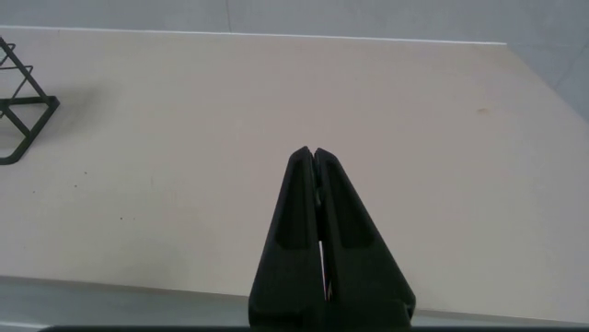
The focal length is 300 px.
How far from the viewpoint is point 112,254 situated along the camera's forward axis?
0.305 metres

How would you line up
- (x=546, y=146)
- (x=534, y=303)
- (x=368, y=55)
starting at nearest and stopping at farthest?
(x=534, y=303), (x=546, y=146), (x=368, y=55)

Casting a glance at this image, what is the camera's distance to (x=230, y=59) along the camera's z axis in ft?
1.744

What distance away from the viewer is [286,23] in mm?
644

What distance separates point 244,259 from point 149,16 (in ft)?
2.007

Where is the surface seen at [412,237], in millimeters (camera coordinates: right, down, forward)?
(126, 76, 314)

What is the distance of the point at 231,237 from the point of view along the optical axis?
31.7cm

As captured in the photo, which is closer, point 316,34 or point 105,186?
point 105,186

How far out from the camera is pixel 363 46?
0.563 meters

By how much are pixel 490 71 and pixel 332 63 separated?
0.274m

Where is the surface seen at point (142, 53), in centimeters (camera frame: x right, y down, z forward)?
(-27.1, -20.0, 54.0)

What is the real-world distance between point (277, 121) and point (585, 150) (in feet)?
1.352

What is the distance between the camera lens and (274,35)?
2.084 ft

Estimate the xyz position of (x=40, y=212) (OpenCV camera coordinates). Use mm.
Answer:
(-282, 53, 334)

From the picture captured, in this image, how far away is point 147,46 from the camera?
557 millimetres

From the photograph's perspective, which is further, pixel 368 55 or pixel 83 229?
pixel 368 55

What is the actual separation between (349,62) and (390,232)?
1.085 ft

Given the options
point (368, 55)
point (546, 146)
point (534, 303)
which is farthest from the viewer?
point (368, 55)

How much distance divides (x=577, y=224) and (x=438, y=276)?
0.574ft

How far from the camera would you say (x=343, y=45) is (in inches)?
22.23

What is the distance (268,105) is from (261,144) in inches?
3.13

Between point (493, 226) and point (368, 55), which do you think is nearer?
point (493, 226)

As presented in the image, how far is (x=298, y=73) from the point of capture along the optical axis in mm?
508
